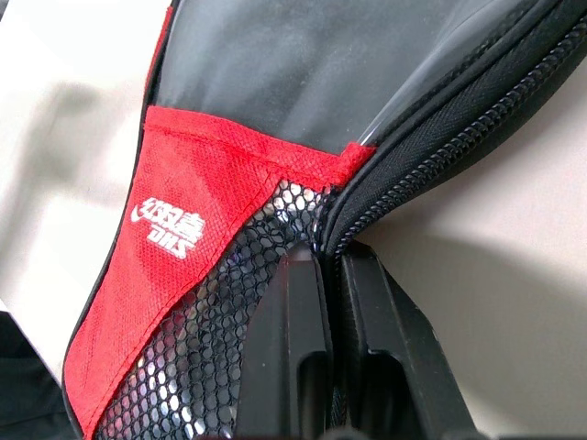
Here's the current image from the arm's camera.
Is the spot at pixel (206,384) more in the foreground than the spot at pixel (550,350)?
no

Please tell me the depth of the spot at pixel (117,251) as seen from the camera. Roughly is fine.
17 centimeters

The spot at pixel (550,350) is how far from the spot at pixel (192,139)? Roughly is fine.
12 centimeters

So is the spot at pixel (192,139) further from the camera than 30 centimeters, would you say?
no

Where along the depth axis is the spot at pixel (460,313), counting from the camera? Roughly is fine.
9 centimeters

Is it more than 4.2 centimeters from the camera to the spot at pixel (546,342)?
yes

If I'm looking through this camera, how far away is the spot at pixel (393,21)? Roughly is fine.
10 centimeters

